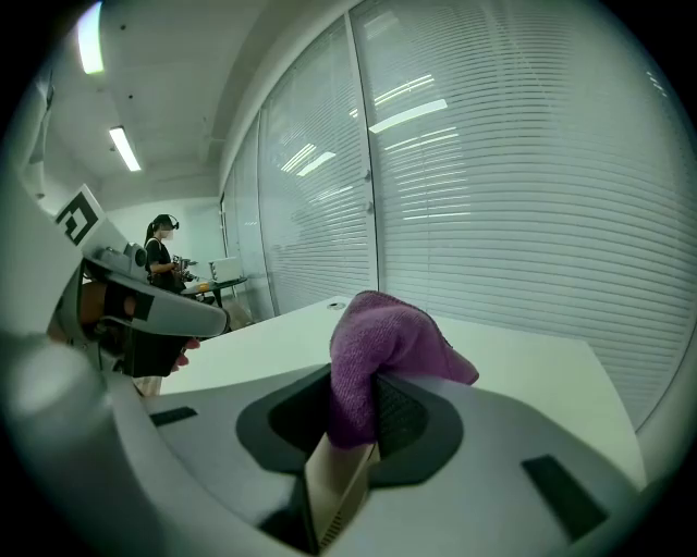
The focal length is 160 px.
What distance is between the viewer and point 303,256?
2.852 feet

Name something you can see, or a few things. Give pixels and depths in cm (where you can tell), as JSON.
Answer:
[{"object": "person", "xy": [164, 251]}, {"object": "cloth", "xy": [388, 344], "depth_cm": 9.6}]

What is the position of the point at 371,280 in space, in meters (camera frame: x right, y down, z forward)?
(0.078, 0.004, 0.574)

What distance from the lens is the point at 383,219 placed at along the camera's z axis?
1.685ft

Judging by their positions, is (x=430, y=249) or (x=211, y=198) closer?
(x=430, y=249)

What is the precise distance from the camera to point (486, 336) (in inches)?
12.00

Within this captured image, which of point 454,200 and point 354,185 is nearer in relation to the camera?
point 454,200

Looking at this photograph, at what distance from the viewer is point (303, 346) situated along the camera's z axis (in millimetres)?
344

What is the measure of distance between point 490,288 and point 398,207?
347 millimetres

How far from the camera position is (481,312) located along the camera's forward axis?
36.3 centimetres

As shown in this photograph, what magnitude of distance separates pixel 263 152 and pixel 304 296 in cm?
120.7

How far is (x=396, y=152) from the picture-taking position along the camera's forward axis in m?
0.421

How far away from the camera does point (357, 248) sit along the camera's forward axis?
59.7cm

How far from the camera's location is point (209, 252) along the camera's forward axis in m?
3.120

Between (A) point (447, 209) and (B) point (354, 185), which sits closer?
(A) point (447, 209)

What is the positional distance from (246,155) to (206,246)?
2861 mm

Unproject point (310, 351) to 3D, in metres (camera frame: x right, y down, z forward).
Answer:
(-0.082, 0.154, 0.325)

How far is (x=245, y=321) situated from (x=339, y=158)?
8.836 feet
